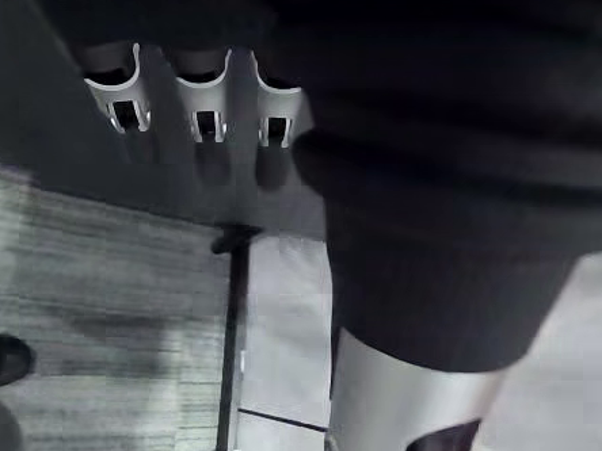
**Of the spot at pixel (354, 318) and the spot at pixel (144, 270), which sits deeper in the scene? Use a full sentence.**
Between the spot at pixel (354, 318) and the spot at pixel (144, 270), the one lying at greater depth is the spot at pixel (144, 270).

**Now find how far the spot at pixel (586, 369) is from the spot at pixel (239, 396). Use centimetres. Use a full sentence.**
The distance from the spot at pixel (239, 396) to the spot at pixel (586, 369) is 50.6 centimeters.

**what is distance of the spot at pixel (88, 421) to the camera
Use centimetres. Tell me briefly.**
The spot at pixel (88, 421) sits 55.7 centimeters from the camera.

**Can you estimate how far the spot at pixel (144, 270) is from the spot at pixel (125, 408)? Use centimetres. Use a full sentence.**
In the real scene, the spot at pixel (125, 408) and the spot at pixel (144, 270) are separated by 20.2 centimeters, point to point.

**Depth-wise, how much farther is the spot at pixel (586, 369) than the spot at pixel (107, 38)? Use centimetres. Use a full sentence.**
The range offset of the spot at pixel (586, 369) beyond the spot at pixel (107, 38) is 16.6 centimeters.

